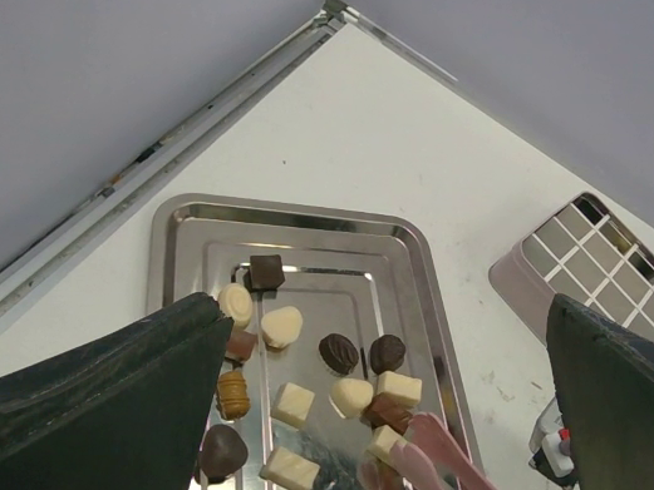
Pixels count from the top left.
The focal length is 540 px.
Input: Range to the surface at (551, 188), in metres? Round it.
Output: 0.69 metres.
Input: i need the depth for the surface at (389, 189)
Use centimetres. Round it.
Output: 59 centimetres.
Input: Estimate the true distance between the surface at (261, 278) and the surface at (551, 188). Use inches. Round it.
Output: 17 inches.
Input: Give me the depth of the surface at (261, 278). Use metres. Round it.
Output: 0.46 metres.
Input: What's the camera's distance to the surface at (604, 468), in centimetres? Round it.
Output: 10 centimetres.
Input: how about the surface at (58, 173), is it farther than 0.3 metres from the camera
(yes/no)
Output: Yes.
